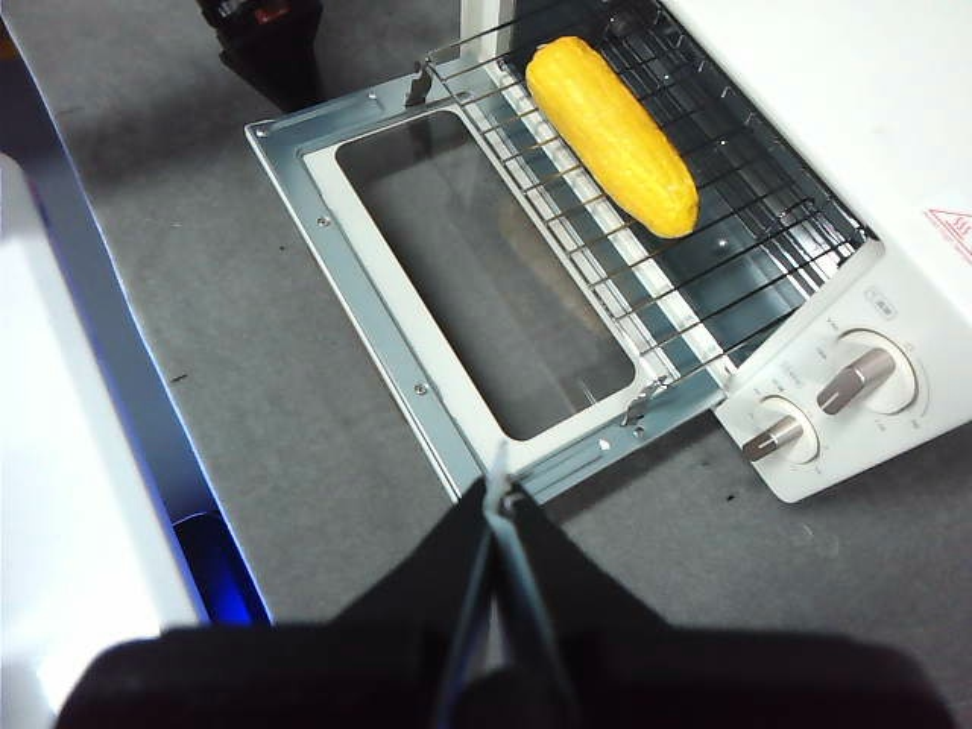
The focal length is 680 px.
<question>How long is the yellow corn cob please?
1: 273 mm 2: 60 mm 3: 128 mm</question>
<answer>3</answer>
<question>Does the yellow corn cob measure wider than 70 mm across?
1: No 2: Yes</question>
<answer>1</answer>
